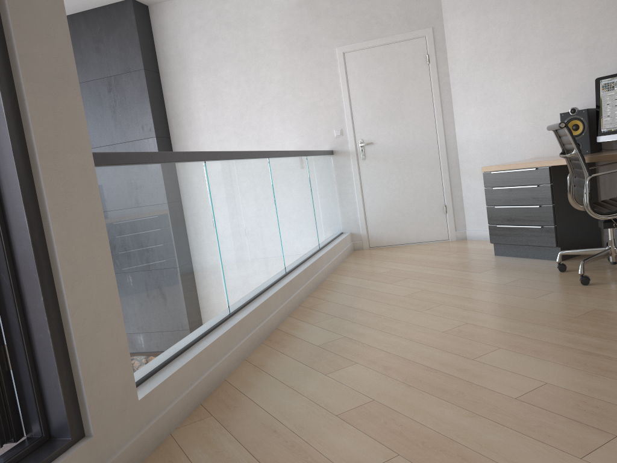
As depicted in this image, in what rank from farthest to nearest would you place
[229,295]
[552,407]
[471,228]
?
1. [471,228]
2. [229,295]
3. [552,407]

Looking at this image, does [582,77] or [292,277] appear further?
[582,77]

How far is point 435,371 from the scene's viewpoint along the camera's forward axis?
7.52 ft

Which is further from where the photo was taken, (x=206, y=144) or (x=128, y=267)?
(x=206, y=144)

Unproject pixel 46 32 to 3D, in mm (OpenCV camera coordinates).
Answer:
(-818, -619, 1666)

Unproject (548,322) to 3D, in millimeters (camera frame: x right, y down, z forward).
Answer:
(1205, 458, 2681)

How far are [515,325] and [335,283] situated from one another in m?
1.78

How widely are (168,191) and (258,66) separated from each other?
12.1ft

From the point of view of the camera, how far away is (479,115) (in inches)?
198

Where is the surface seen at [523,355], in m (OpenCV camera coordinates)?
(0.93, 0.54, 2.32)

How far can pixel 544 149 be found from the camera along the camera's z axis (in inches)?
178

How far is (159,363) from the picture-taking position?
7.30ft

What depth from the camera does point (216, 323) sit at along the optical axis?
2.75 m

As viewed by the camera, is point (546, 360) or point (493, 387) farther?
point (546, 360)

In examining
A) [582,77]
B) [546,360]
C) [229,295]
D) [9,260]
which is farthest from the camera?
[582,77]

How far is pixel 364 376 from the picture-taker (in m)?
2.34

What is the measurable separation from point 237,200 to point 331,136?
2720 millimetres

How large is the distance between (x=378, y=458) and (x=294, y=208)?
8.94ft

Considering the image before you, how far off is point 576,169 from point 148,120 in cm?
431

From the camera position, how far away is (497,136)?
4.91 meters

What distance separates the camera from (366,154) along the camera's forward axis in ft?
18.4

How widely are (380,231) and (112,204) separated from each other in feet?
12.9

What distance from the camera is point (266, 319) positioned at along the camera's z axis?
3147 mm
